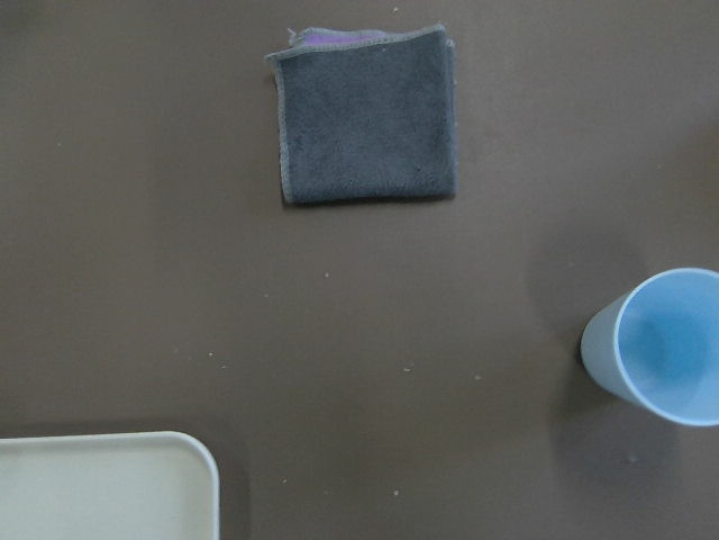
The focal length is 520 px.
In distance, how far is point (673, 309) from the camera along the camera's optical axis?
0.306m

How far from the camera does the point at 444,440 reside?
0.335 meters

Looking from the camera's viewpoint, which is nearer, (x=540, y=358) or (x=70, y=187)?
(x=540, y=358)

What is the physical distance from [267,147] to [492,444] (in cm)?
25.7

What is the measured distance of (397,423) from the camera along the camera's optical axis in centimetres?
33.9

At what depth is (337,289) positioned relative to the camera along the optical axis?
0.359 m

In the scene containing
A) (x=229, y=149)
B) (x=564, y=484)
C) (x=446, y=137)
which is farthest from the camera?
(x=229, y=149)

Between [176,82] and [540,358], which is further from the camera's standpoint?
[176,82]

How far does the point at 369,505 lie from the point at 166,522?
0.435 feet

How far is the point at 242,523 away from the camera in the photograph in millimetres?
335

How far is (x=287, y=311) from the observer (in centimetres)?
35.9

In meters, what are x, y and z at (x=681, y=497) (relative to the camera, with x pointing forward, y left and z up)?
(0.317, -0.197, -0.141)

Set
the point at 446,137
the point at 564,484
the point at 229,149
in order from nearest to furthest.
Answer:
1. the point at 564,484
2. the point at 446,137
3. the point at 229,149

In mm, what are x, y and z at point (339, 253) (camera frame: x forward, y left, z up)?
(363, 15, 10)

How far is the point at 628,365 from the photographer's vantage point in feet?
1.087

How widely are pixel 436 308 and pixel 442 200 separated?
0.250 ft

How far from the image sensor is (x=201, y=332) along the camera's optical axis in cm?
36.1

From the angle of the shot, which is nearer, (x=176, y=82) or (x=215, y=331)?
(x=215, y=331)

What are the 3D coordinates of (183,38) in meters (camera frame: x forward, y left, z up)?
(0.404, 0.138, 0.178)

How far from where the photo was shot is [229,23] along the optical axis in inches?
15.87

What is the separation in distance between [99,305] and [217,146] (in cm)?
14.2

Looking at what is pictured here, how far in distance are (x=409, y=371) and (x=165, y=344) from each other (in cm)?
16.9

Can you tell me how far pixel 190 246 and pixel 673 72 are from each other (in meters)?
0.366
